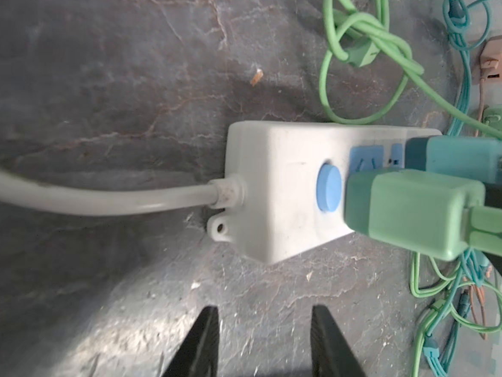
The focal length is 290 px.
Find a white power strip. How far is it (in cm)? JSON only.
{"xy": [278, 155], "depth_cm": 10.5}
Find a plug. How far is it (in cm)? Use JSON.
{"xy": [497, 53], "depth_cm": 34.7}
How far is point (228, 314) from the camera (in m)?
0.134
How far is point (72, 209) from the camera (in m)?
0.088
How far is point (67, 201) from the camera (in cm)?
8.7
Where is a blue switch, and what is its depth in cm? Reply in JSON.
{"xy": [330, 180], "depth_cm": 12.2}
